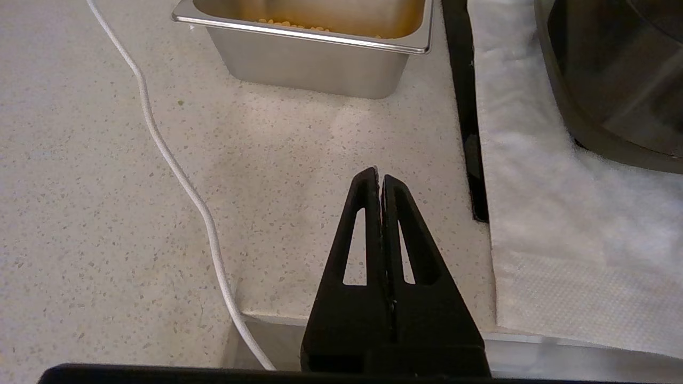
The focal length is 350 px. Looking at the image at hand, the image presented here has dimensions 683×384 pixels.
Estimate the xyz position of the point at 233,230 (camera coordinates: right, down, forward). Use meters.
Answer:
(-0.097, 0.031, 0.310)

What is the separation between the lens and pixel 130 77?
40.5cm

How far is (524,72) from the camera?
1.453 feet

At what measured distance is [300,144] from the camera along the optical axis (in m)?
0.369

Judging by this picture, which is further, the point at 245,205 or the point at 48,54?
the point at 48,54

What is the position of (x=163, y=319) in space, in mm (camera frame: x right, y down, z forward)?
(-138, 95, 266)

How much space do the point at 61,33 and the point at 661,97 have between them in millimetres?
645

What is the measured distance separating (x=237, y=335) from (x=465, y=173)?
26.6 centimetres

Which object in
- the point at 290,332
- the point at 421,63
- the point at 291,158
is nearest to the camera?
the point at 290,332

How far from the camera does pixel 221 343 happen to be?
0.260 m

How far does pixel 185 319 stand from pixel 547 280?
302 millimetres

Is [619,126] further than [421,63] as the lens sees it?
No

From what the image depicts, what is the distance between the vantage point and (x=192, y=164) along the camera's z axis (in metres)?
0.344

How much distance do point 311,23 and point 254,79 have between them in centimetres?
12.3

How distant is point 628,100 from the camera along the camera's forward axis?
0.285 metres

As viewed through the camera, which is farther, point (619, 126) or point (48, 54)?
point (48, 54)

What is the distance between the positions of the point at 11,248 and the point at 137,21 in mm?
329

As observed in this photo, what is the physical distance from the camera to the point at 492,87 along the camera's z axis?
42.6 centimetres

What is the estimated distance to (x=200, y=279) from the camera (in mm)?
285

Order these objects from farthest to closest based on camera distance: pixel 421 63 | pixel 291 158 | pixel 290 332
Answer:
pixel 421 63 > pixel 291 158 > pixel 290 332

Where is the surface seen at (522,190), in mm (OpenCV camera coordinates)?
(180, -6, 347)

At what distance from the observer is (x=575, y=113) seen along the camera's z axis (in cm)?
33.3

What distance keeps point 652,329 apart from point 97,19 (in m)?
0.700
